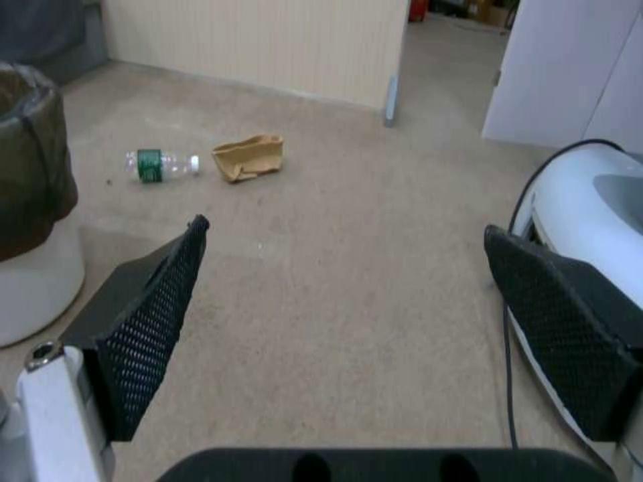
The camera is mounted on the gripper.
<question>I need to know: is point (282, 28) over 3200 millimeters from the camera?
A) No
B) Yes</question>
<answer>A)</answer>
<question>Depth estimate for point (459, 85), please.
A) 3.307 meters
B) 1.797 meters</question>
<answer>B)</answer>
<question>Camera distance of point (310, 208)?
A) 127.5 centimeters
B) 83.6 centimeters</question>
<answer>B)</answer>
